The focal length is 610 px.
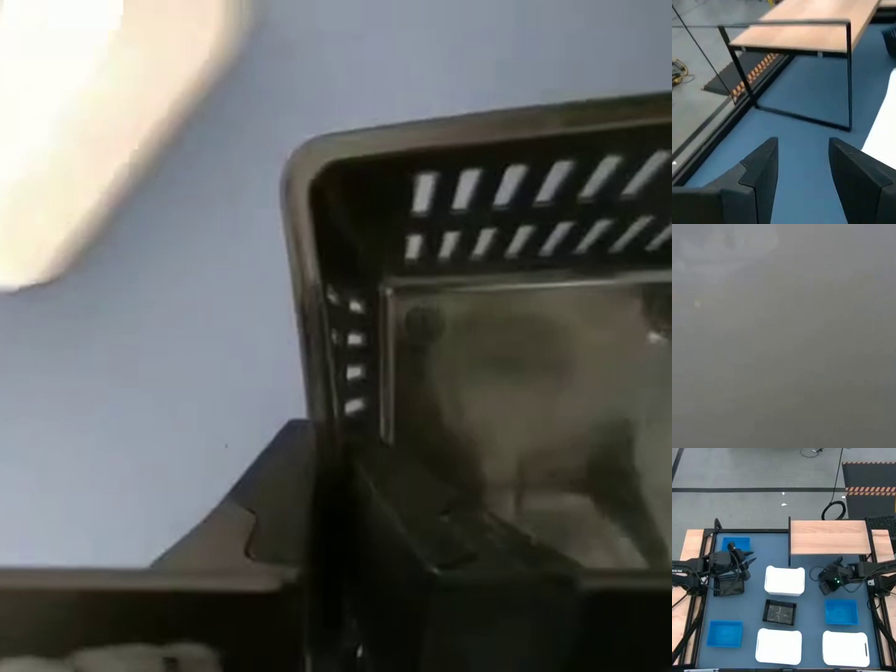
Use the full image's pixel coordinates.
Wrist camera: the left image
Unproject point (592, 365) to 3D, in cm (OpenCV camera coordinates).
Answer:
(5.7, 0.7, 14.4)

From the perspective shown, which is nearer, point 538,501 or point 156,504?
point 538,501

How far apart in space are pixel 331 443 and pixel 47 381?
0.136 m

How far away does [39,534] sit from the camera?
190mm

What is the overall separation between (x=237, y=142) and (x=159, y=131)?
0.026 m

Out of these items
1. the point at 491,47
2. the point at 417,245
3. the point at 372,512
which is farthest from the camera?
the point at 491,47

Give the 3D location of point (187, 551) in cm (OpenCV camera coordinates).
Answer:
(-1.5, 2.2, 5.9)

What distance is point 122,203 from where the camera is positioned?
0.185 metres

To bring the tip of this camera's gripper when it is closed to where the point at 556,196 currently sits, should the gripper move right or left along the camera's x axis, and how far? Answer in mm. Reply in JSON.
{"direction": "right", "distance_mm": 41}

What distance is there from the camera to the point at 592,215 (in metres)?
0.119

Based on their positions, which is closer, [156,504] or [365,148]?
[365,148]

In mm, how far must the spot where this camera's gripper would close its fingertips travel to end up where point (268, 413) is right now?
64

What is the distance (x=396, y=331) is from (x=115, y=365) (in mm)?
92

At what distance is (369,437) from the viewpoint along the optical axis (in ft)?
0.320

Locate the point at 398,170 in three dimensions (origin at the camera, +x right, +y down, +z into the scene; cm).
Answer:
(1.0, -2.6, 9.8)

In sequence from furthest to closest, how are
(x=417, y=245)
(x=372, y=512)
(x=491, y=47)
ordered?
(x=491, y=47)
(x=417, y=245)
(x=372, y=512)

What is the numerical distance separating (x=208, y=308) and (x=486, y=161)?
0.102 meters

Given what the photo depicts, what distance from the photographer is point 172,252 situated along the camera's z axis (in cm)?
18.0

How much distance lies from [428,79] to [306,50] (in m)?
0.036

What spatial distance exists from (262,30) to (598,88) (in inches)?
3.60

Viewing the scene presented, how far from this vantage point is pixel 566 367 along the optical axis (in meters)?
0.144

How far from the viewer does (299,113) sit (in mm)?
171

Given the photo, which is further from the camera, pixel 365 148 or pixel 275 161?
pixel 275 161

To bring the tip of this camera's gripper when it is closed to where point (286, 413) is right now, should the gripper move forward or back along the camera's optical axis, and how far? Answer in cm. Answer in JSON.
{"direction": "forward", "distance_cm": 6.0}

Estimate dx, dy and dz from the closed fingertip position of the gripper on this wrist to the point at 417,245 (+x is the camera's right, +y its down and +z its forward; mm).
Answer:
(20, -38, 19)

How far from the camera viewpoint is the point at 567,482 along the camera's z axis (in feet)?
0.472

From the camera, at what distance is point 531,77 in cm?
15.6
